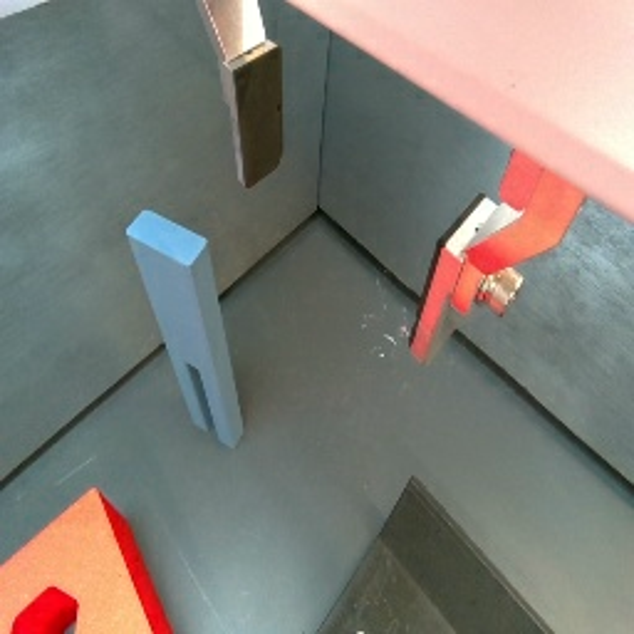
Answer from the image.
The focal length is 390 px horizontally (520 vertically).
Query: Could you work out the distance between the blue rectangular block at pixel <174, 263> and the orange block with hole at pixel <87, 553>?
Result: approx. 5.3 in
